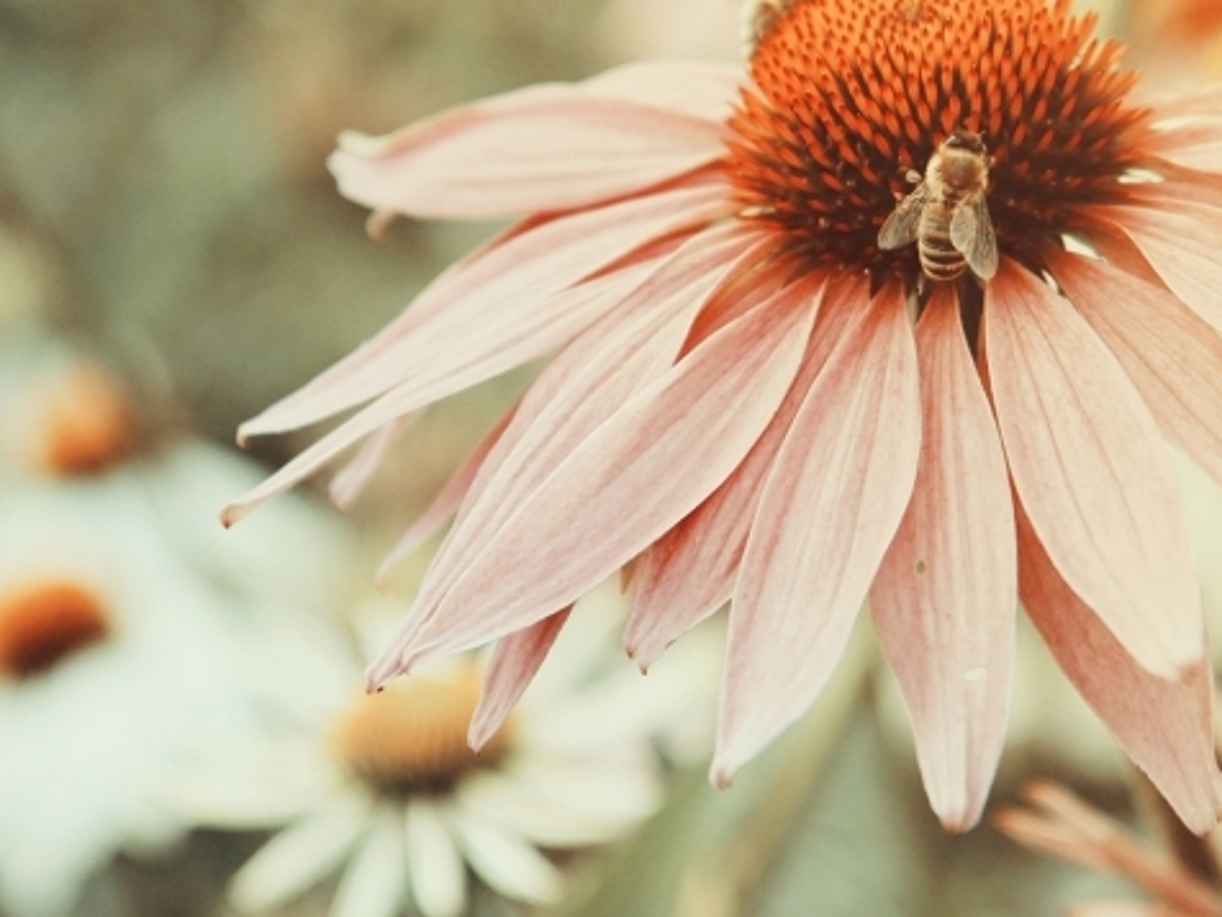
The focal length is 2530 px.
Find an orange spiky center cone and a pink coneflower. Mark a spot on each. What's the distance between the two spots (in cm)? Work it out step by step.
Orange spiky center cone: pixel (922, 93), depth ≈ 22.7 cm
Pink coneflower: pixel (963, 384), depth ≈ 20.4 cm
Gap across the image ≈ 2.5 cm
Depth gap = 22.7 - 20.4 = 2.3 cm
Distance = √(gap across the image² + depth gap²) = √(2.5² + 2.3²) = 3.4 cm
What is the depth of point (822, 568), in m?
0.191
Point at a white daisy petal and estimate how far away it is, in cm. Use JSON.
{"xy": [363, 908], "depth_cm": 25.6}
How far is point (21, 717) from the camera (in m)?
0.350
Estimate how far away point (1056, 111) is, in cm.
22.6
